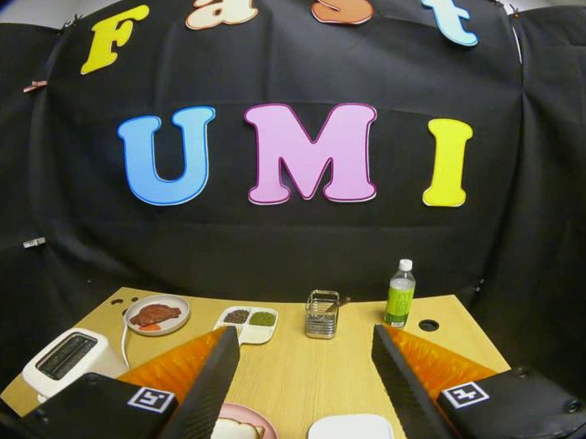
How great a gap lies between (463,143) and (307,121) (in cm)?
46.5

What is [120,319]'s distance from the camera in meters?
0.643

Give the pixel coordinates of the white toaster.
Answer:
[68, 361]

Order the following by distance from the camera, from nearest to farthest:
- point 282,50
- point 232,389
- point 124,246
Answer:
point 232,389
point 282,50
point 124,246

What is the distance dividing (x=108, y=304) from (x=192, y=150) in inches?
24.52

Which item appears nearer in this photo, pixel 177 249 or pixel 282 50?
pixel 282 50

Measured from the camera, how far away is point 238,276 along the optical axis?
817 millimetres

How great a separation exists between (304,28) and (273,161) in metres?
0.476

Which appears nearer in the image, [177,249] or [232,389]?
[232,389]

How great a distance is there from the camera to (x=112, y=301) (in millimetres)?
731

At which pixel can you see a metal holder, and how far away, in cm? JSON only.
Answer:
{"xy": [321, 314], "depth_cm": 60.5}

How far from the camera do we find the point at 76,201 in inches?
30.55

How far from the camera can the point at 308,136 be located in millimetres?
695

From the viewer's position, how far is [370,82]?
644 millimetres

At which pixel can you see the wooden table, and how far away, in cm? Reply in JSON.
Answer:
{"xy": [300, 381], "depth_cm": 46.6}

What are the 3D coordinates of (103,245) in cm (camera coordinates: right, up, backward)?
(-68.3, -10.3, -82.2)

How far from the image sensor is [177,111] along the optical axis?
687 mm

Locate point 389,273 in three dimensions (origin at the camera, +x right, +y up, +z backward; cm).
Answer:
(29.4, -18.8, -79.0)

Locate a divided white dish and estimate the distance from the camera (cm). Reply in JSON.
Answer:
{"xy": [249, 322], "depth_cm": 65.6}

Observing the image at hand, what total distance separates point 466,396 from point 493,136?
905 mm

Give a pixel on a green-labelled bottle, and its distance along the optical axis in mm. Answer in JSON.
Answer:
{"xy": [400, 295], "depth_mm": 568}

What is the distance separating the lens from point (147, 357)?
0.510 m
